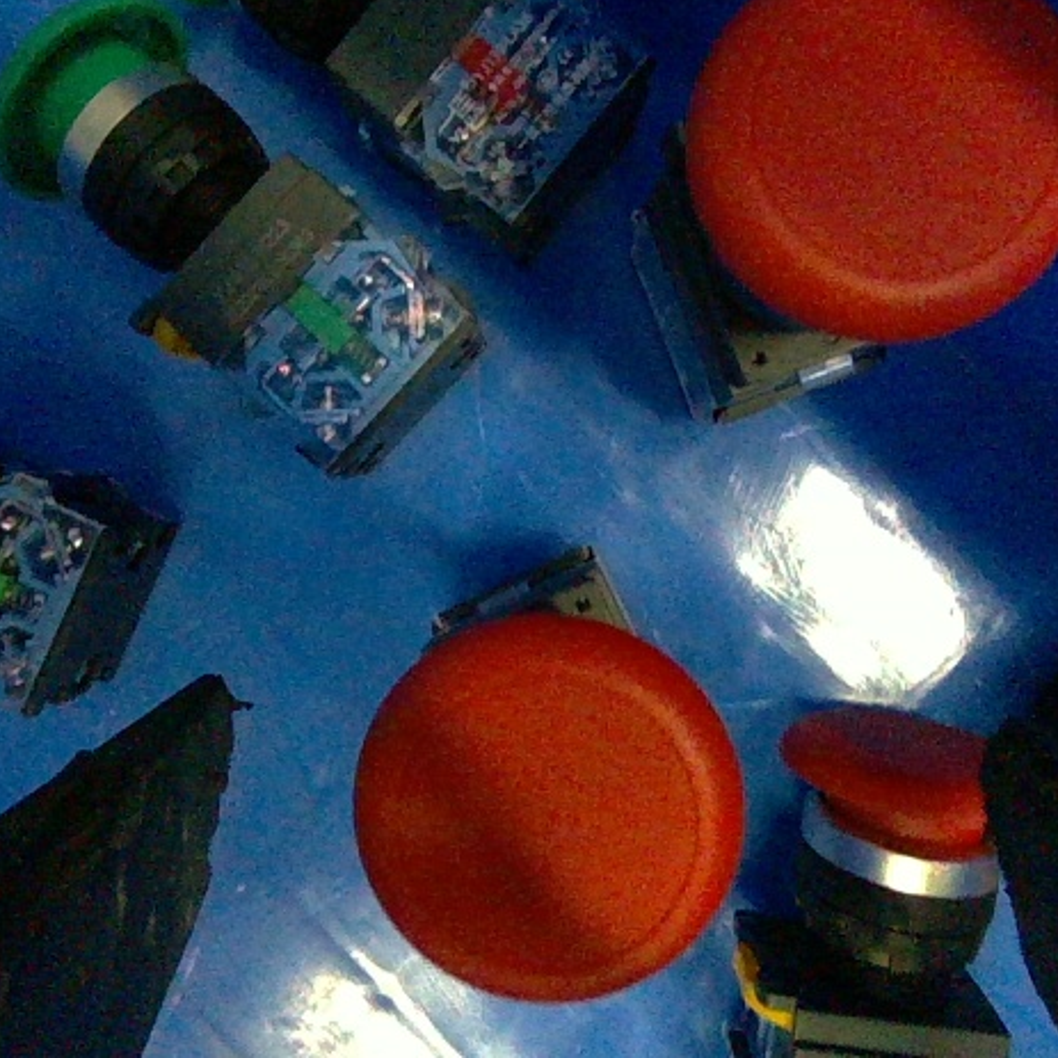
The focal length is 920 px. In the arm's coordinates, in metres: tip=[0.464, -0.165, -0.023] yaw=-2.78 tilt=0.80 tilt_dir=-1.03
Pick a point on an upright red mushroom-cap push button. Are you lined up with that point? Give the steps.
Upright red mushroom-cap push button: pixel (547, 800)
Where the gripper would land if it went straight down: (601, 714)
Offset right in the image ~ -0.003 m
Offset up in the image ~ -0.008 m
Image right, in the arm's axes = (cos(yaw), sin(yaw)) = (cos(-2.78), sin(-2.78)) = (-0.935, -0.354)
Image up, in the arm's axes = (-sin(yaw), cos(yaw)) = (0.354, -0.935)
Move = offset right * image right + offset up * image up = -0.003 * (-0.935, -0.354) + (-0.008) * (0.354, -0.935) = (0.000, 0.009) m
Target = tip + move = (0.464, -0.165) + (0.000, 0.009) = (0.464, -0.156) m
Distance to move = sqrt(0.000**2 + 0.009**2) = 0.009 m
Lined up (within 0.02 m)? 0.009 < 0.02, so yes
